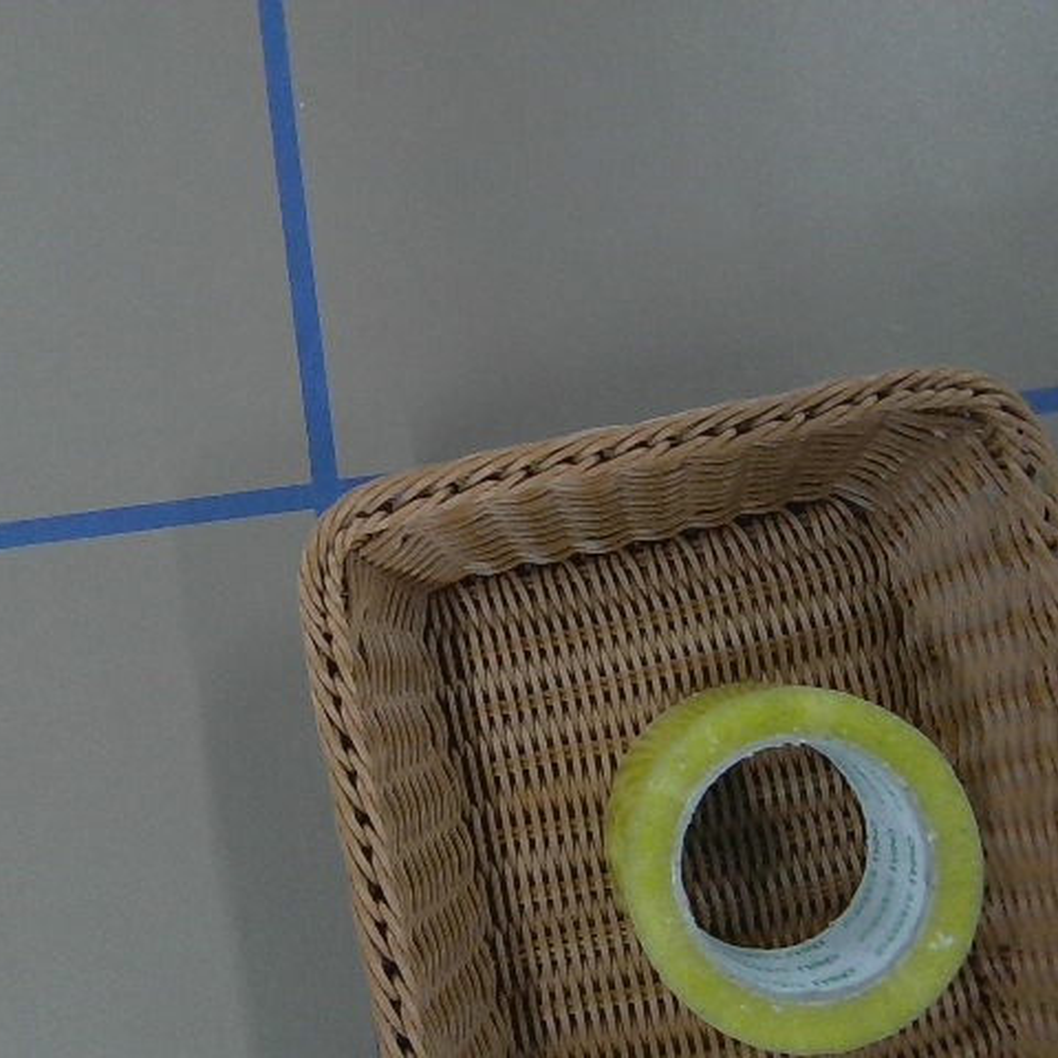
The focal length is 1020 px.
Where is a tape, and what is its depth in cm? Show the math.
Position in the image: (649, 849)
Opposite edges: (611, 869), (981, 869)
Span in pixels = 981 - 611 = 370 px
True span ≈ 11.5 cm
Distance = focal length · true span / span in pixels = 1020 · 11.5 / 370 = 31.7 cm
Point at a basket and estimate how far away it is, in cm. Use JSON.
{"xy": [635, 450], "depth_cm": 33.2}
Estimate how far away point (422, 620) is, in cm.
38.0
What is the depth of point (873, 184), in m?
0.414
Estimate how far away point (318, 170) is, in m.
0.417
